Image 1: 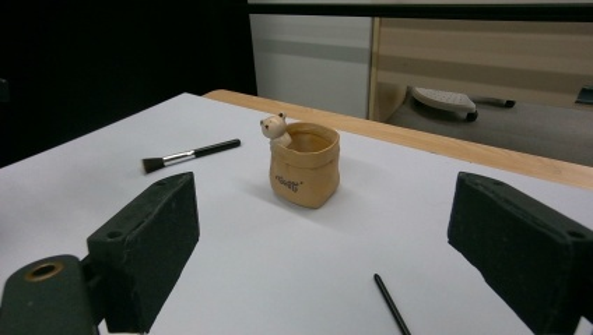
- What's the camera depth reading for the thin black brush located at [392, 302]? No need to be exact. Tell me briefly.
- Estimated at 10 inches.
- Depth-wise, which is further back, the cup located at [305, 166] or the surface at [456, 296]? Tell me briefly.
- I think the cup located at [305, 166].
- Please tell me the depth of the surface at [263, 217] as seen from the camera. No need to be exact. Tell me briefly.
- 14 inches.
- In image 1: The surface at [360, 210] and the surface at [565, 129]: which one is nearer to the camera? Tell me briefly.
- The surface at [360, 210] is closer to the camera.
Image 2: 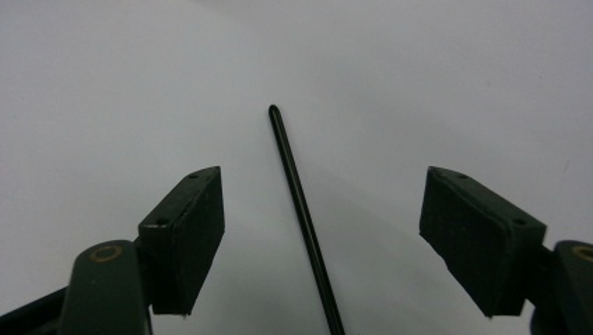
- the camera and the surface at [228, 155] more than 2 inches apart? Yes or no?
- yes
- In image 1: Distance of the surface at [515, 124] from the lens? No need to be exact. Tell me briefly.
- Roughly 67 inches from the viewpoint.
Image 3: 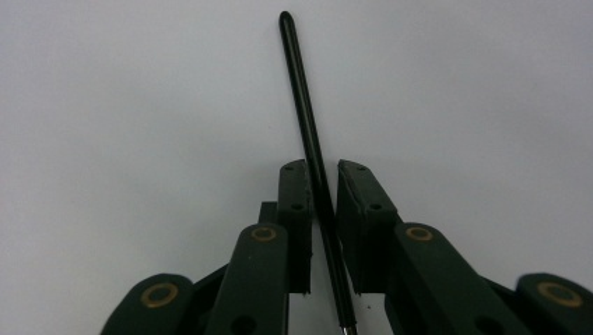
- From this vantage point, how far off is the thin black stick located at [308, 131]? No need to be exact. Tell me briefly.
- About 4 inches from the camera.
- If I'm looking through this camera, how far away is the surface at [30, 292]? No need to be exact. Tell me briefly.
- The surface at [30, 292] sits about 4 inches away.
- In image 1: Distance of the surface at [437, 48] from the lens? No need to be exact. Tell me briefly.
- The depth is 52 inches.
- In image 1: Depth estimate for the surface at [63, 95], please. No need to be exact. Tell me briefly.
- The camera is 47 inches from the surface at [63, 95].
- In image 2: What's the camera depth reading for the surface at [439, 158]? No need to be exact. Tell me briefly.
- Depth: 6 inches.
